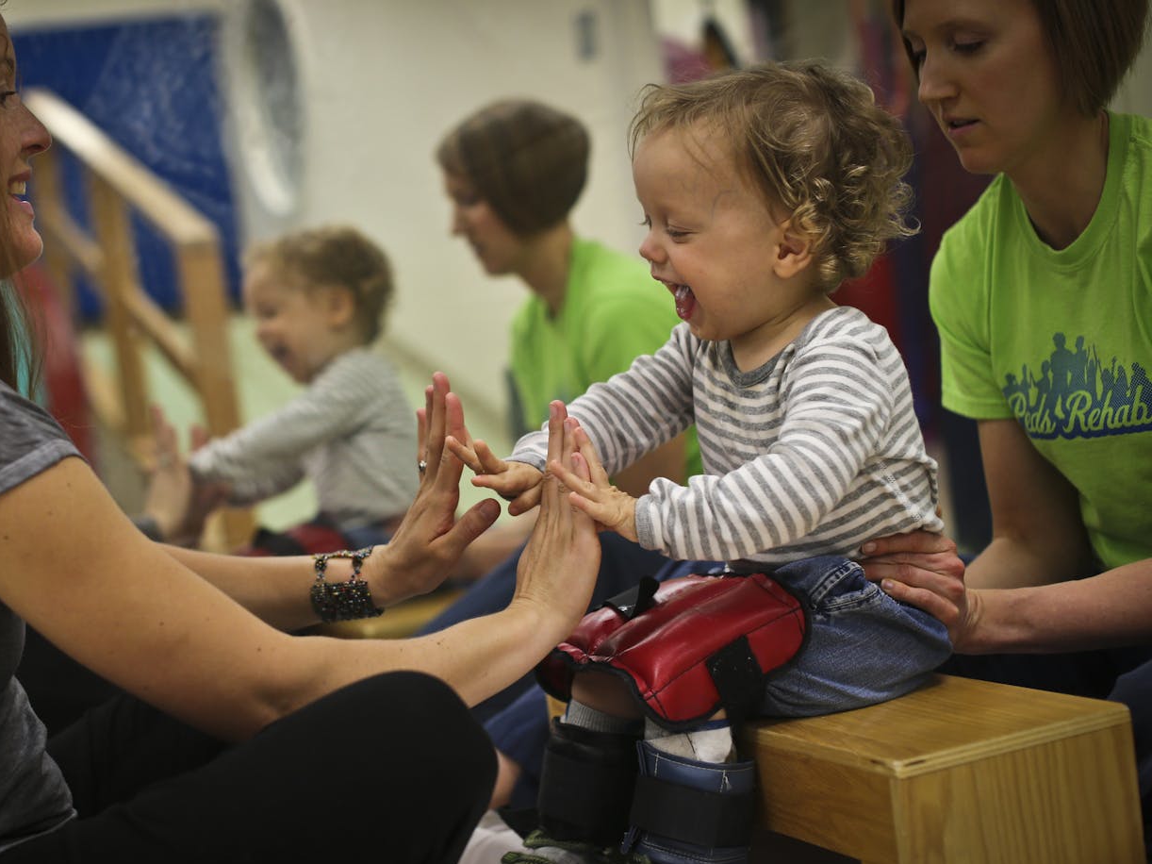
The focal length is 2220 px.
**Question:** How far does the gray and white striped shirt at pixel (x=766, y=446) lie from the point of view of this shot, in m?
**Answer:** 1.60 meters.

